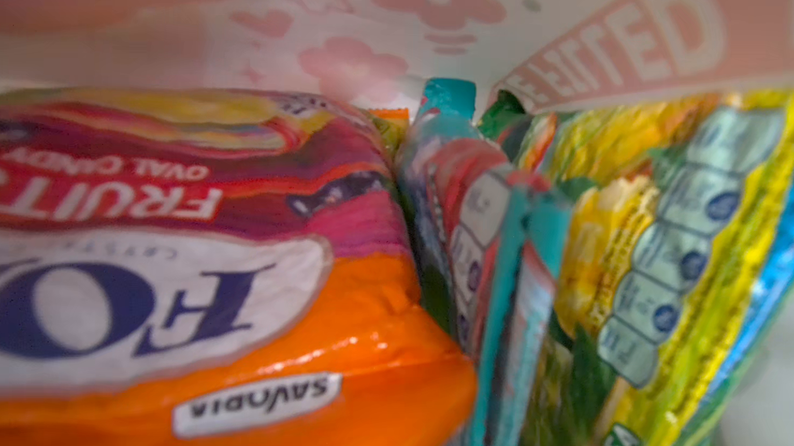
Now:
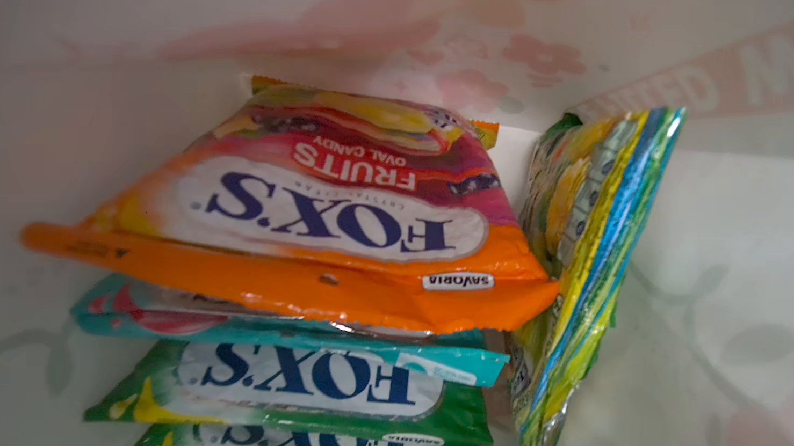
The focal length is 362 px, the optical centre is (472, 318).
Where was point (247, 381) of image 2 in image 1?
out of view
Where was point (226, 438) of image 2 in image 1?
out of view
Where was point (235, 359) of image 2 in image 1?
out of view
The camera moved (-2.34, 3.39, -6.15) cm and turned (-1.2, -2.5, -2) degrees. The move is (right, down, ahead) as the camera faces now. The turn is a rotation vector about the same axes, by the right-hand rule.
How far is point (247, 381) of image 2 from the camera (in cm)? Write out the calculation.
In image 1: out of view, so can't triangulate
Depth ≈ 14.0 cm
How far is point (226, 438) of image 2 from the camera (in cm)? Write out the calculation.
In image 1: out of view, so can't triangulate
Depth ≈ 15.0 cm
